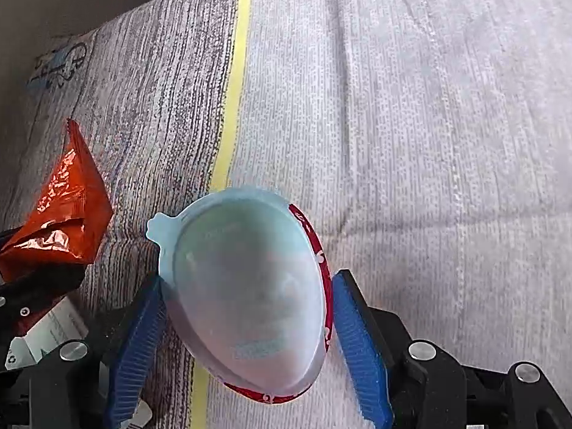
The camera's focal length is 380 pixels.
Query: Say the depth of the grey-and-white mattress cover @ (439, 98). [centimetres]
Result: 17.3 cm
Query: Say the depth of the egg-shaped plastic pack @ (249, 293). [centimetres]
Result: 11.9 cm
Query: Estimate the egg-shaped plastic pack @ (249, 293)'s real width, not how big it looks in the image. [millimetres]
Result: 53 mm
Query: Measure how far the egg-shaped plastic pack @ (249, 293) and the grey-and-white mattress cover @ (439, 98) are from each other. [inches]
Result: 5.4 in
